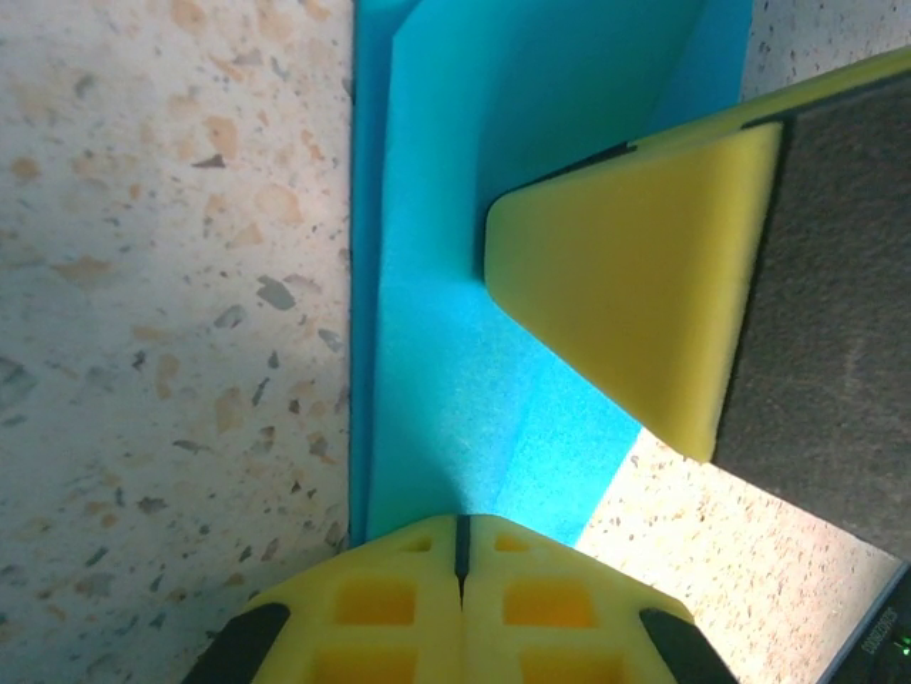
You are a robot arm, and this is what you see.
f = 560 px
how much do i slide the jaws over and up or down so they're lined up on the blue paper at column 510, row 89
Shift it 0.2 inches right and 2.7 inches up.

Please tell me the depth of the blue paper at column 510, row 89 as seen from the camera.
I'd estimate 3.1 inches.

